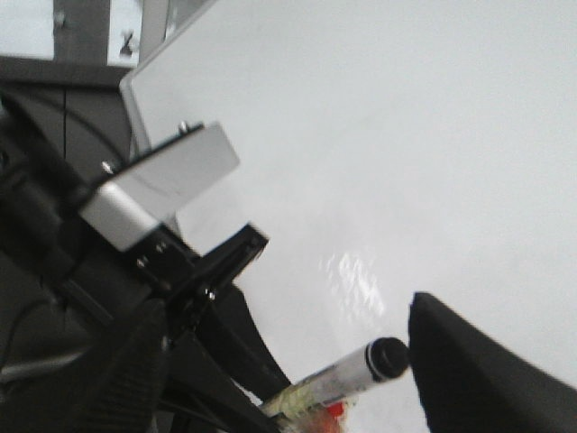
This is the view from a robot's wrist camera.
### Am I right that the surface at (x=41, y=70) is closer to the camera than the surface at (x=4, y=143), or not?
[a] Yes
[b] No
[b] No

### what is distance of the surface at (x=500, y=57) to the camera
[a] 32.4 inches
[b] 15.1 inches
[b] 15.1 inches

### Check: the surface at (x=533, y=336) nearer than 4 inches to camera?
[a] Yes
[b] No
[b] No

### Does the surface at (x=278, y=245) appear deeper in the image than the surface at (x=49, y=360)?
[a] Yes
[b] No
[b] No

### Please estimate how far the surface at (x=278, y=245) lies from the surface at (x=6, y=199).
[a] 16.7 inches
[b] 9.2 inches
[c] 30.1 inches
[b] 9.2 inches

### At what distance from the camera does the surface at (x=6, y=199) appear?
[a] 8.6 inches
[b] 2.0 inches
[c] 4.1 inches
[a] 8.6 inches

